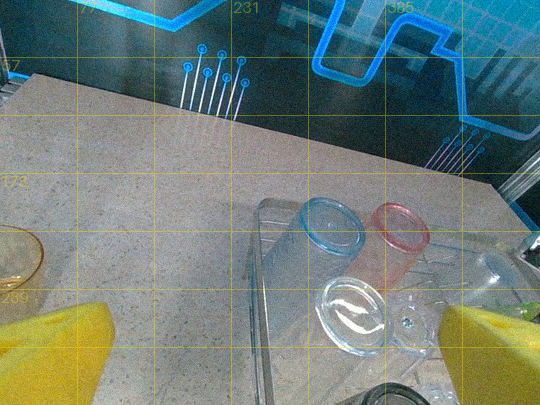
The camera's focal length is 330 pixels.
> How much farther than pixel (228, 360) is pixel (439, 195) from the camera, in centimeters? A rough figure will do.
The range offset of pixel (439, 195) beyond pixel (228, 360) is 41 cm.
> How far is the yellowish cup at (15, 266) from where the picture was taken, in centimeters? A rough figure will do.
The distance between the camera and the yellowish cup at (15, 266) comes out to 32 cm.
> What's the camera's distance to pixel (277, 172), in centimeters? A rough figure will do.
Along the camera's viewing axis, pixel (277, 172) is 61 cm out.
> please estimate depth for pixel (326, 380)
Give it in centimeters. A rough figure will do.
From the lens, pixel (326, 380) is about 26 cm away.
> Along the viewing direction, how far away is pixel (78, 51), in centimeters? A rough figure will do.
The range from the camera to pixel (78, 51) is 57 cm.
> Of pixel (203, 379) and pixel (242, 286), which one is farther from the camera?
In this photo, of pixel (242, 286) and pixel (203, 379), the more distant one is pixel (242, 286).
